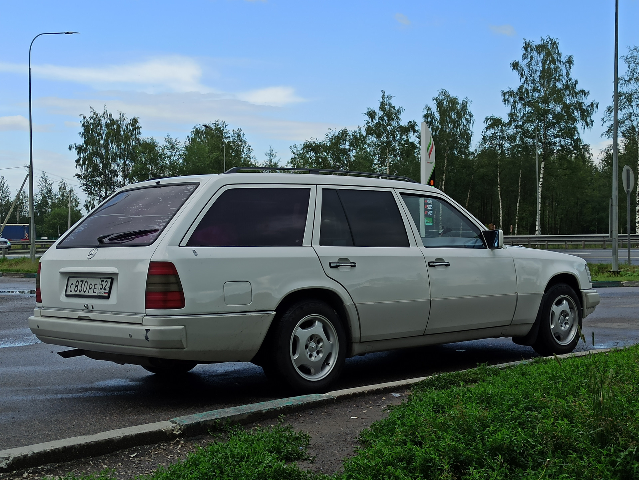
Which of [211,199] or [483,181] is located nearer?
[211,199]

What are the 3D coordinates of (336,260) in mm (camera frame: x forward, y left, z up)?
(5375, -138, -165)

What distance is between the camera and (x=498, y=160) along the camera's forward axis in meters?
62.5

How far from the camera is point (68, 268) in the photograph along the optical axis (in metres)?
5.18

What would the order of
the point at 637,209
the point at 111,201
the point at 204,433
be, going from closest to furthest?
the point at 204,433
the point at 111,201
the point at 637,209

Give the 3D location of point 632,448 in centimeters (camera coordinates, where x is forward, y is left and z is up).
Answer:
(289, -134, -89)

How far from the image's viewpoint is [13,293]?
16.1 metres

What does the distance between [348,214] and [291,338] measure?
1.27 m

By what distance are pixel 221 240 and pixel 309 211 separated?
0.89m

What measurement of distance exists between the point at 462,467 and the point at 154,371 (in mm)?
3813

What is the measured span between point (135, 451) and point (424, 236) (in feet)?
11.2

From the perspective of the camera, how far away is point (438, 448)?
3127mm

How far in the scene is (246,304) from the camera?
15.8ft

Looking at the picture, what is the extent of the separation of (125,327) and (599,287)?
15.5 metres

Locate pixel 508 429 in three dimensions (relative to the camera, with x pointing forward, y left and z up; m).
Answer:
(3.32, -0.92, -0.93)

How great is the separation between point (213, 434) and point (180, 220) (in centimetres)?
160

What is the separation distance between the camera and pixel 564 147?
5334 centimetres

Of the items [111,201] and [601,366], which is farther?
[111,201]

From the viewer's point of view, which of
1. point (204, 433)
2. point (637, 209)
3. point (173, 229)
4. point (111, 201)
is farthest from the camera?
point (637, 209)

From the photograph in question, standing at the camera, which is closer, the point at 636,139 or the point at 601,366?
the point at 601,366

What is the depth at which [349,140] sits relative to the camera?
220 ft

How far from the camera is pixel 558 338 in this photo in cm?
712

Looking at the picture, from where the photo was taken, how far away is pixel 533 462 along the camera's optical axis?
3.01 m
